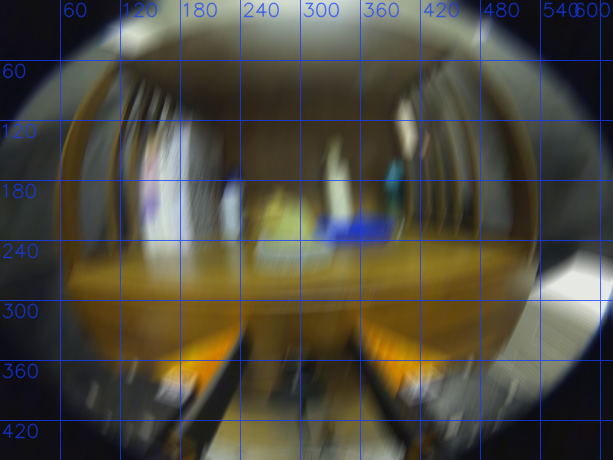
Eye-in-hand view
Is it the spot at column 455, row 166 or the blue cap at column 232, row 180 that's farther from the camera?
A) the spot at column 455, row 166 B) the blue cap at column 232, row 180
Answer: B
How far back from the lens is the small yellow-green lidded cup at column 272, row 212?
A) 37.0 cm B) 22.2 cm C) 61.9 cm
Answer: A
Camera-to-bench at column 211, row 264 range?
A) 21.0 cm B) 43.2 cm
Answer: A
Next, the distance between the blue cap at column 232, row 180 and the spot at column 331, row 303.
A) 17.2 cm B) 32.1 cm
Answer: B
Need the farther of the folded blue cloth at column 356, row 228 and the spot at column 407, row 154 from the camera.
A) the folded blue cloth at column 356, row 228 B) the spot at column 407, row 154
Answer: B
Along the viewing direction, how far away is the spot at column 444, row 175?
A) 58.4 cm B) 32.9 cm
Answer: B
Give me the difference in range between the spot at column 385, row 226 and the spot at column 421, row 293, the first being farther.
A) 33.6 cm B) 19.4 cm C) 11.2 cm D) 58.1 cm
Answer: B
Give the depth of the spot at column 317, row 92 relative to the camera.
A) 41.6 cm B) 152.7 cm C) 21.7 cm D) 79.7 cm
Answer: A
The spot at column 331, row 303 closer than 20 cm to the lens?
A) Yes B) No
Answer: A
